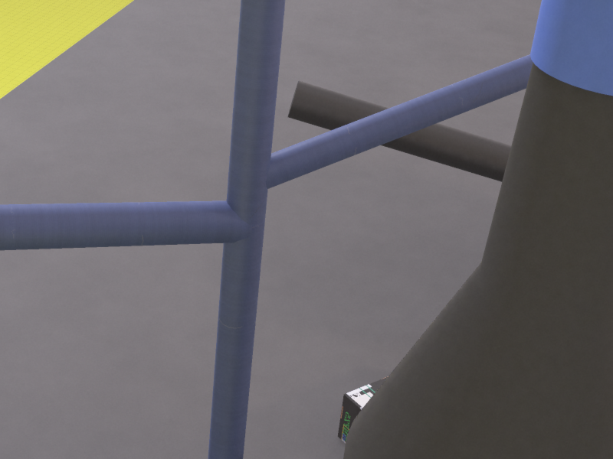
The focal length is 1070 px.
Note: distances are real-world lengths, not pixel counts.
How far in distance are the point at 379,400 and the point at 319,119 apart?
0.378m

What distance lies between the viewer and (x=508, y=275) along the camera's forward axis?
0.684ft

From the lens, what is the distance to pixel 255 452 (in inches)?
20.42

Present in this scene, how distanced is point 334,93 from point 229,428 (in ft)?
1.009

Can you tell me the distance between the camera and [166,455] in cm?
51.1

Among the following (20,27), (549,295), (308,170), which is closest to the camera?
(549,295)

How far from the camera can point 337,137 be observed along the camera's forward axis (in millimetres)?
300

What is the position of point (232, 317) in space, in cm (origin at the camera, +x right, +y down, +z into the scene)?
(-2.2, 2.6, 31.5)

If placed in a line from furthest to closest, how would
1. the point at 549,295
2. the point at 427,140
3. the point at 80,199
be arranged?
the point at 80,199 > the point at 427,140 > the point at 549,295

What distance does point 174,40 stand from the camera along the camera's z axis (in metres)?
1.009

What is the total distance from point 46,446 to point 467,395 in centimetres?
33.9

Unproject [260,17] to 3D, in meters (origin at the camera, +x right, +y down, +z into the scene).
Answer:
(-0.012, -0.053, 0.271)

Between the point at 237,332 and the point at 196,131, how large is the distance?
53.3 centimetres

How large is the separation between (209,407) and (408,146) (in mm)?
186

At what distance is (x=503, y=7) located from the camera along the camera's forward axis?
1209 mm

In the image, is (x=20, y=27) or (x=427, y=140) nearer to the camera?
(x=427, y=140)

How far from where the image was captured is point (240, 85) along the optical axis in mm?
281

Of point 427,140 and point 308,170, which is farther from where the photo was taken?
point 427,140

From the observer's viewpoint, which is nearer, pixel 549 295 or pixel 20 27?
pixel 549 295

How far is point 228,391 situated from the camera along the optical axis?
328 millimetres

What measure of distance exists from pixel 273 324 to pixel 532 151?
42.7 cm

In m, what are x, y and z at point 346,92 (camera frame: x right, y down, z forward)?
(0.035, -0.119, 0.936)

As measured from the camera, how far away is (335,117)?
0.603 metres
